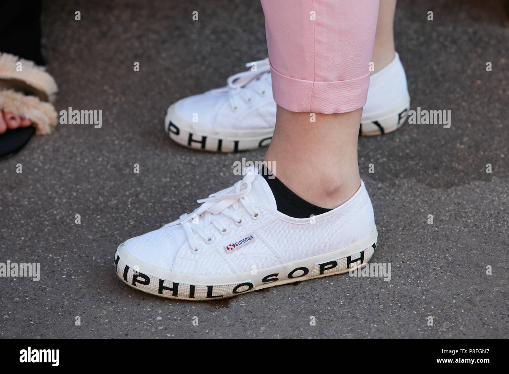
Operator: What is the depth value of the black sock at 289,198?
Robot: around 29.7 inches
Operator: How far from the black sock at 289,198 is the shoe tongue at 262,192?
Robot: around 1.1 inches
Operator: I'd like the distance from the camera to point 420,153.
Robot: around 39.6 inches
